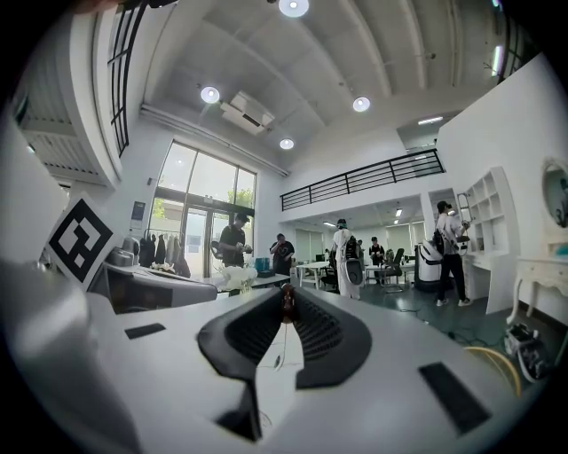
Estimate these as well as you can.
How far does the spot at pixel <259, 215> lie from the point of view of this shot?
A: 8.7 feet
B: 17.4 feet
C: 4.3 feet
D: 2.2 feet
B
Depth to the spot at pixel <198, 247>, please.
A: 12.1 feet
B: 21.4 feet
A
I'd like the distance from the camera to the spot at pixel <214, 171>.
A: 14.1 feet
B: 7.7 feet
A
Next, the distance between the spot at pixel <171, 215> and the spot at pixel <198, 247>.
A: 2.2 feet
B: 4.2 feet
B
